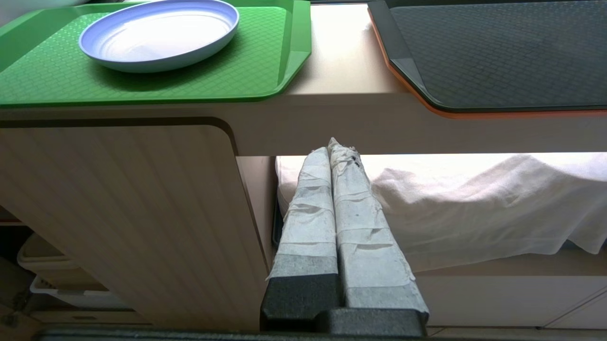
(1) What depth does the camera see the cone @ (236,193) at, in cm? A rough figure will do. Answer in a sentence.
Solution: I don't see a cone.
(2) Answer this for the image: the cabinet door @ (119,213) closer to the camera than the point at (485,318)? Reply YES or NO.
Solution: YES
